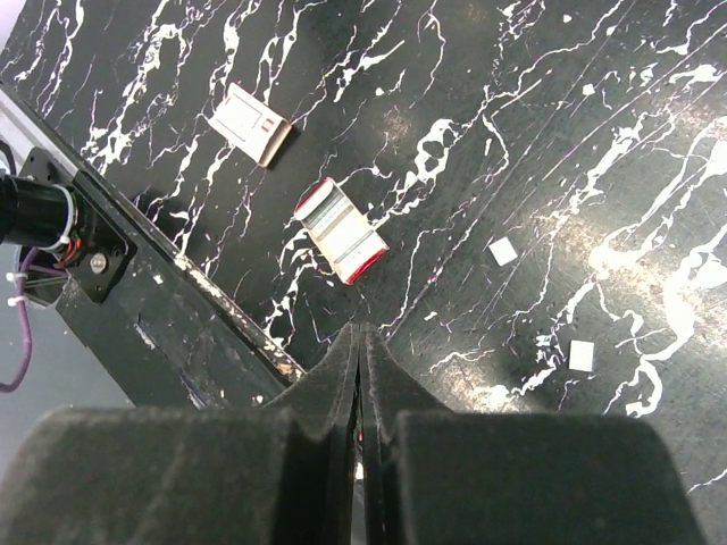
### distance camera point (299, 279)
0.334 m

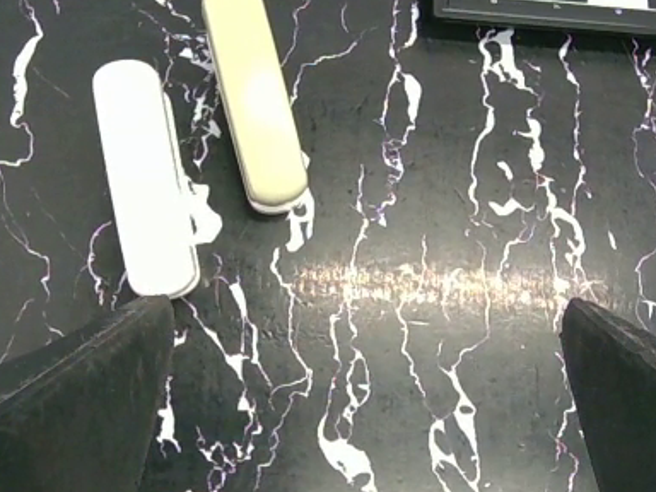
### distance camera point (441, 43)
0.363 m

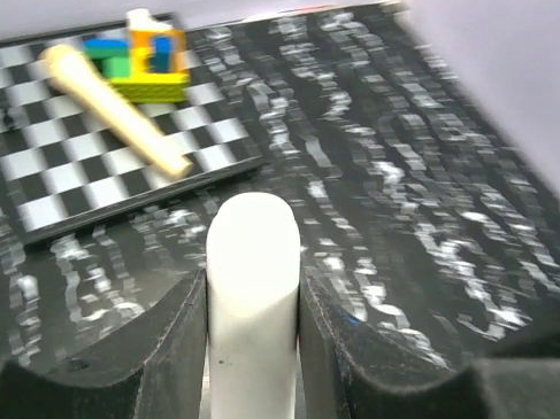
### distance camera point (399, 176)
0.669 m

